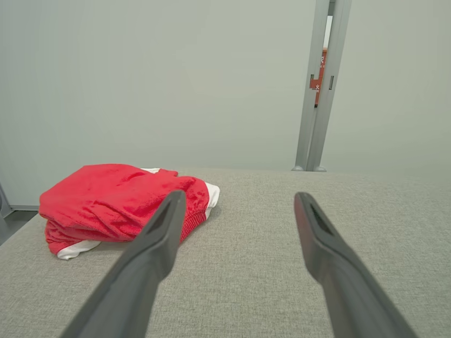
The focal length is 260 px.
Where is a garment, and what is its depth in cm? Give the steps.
Location: (98, 207)
Opposite edges: (44, 217), (219, 189)
Apparent span = √((219 − 44)² + (217 − 189)²) = 177 px
True span ≈ 19.5 cm
Distance from the camera = focal length × true span ÷ apparent span = 260 × 19.5 ÷ 177 = 28.6 cm
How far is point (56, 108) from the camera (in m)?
0.737
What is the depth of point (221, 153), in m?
0.793
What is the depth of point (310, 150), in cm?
78.3
